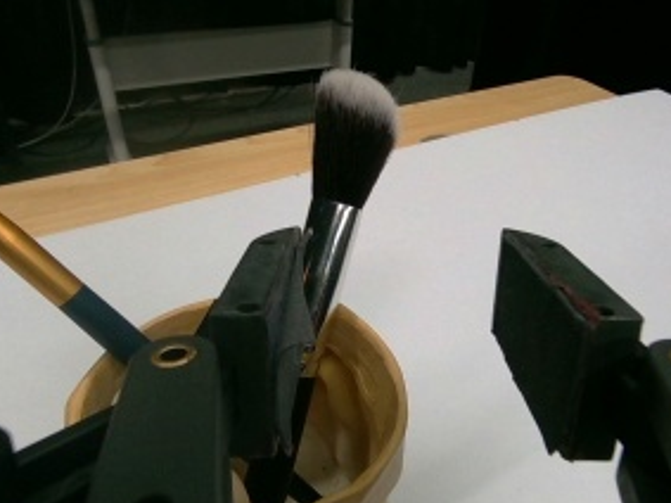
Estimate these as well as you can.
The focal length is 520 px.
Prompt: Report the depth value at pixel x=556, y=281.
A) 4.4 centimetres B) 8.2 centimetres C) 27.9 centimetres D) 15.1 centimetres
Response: B

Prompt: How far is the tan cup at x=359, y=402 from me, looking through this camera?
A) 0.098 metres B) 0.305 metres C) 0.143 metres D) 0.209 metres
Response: C

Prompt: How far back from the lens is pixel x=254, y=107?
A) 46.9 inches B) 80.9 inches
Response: B

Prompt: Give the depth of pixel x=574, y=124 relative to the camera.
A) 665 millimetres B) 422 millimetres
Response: B

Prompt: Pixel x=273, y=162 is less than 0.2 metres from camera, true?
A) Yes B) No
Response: B

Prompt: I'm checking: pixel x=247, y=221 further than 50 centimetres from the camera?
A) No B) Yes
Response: A

